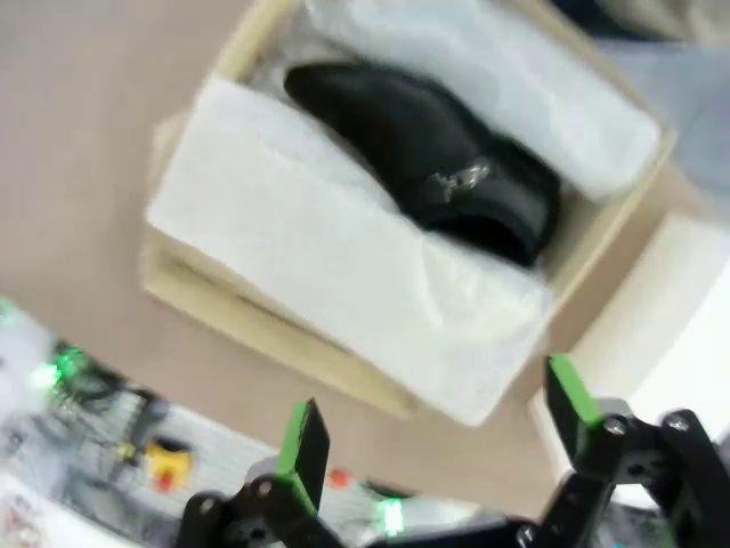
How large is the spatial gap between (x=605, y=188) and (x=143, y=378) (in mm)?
564

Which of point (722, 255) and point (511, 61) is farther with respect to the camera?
point (722, 255)

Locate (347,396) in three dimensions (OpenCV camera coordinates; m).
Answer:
(-0.028, 0.143, 0.500)

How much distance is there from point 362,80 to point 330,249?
0.452ft

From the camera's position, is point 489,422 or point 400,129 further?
point 489,422

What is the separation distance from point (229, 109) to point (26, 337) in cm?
59.6

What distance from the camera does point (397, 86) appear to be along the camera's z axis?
0.294 m

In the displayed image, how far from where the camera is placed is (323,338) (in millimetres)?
465

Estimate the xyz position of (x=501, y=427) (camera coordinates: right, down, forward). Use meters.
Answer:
(0.183, 0.203, 0.532)

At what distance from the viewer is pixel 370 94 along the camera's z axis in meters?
0.298

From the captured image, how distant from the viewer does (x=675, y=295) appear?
14.22 inches

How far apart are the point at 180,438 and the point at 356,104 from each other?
0.684m

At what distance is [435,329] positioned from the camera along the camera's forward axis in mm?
369

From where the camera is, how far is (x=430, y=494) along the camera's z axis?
1.905ft

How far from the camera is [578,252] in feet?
1.081

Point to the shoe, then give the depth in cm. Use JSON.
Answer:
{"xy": [434, 171], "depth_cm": 31.8}

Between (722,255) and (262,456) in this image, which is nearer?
(722,255)

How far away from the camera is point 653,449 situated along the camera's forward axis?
0.082 metres
